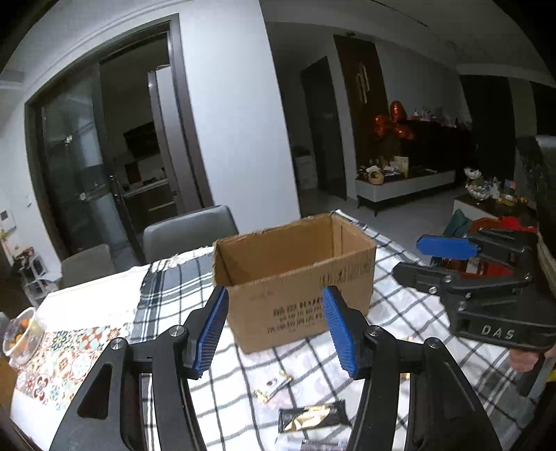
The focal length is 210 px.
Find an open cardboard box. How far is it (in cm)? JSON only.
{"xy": [295, 278], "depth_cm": 26.7}
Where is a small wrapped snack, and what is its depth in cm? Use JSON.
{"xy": [275, 383], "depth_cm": 25.9}
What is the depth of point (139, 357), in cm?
6.1
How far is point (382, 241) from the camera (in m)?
0.552
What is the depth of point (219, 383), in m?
0.273
